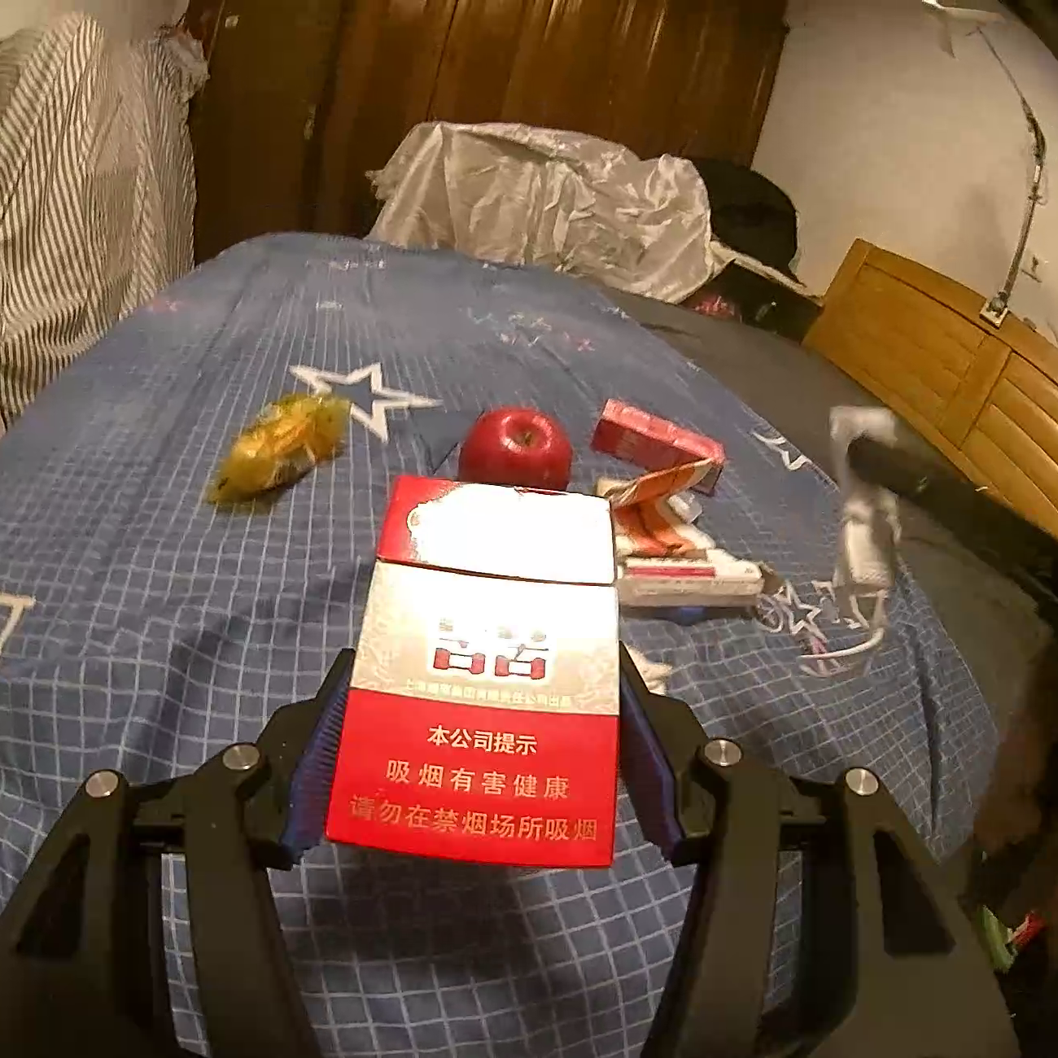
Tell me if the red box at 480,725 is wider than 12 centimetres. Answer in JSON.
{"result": false}
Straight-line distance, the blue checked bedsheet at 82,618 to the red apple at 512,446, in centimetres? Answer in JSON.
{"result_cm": 27.3}
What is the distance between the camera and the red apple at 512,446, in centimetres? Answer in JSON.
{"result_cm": 31.9}
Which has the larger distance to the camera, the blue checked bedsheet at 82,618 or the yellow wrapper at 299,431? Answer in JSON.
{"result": "yellow wrapper"}
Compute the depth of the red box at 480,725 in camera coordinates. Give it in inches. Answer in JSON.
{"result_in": 3.6}
